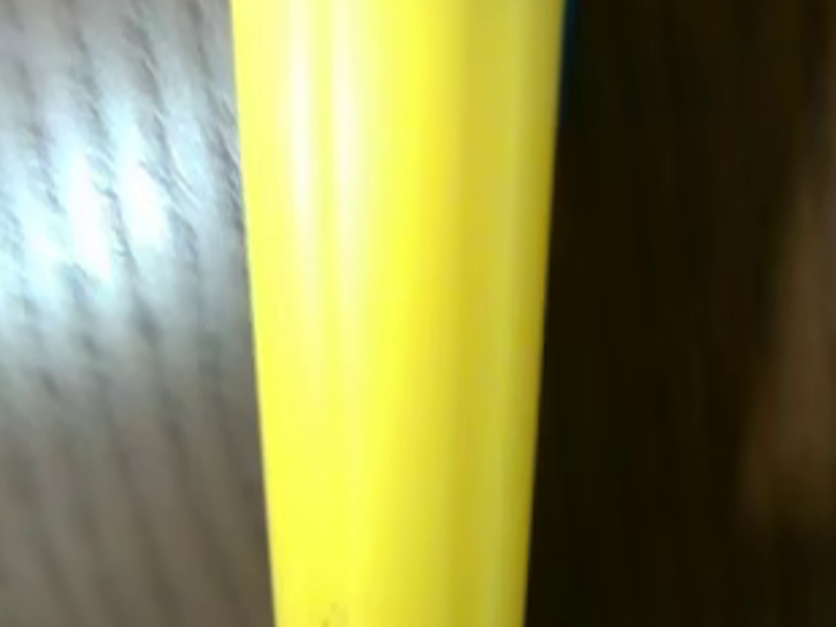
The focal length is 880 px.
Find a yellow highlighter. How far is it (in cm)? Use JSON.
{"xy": [399, 47], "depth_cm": 4.1}
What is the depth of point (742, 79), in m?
0.08
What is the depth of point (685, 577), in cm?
9.3
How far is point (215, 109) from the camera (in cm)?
8.5
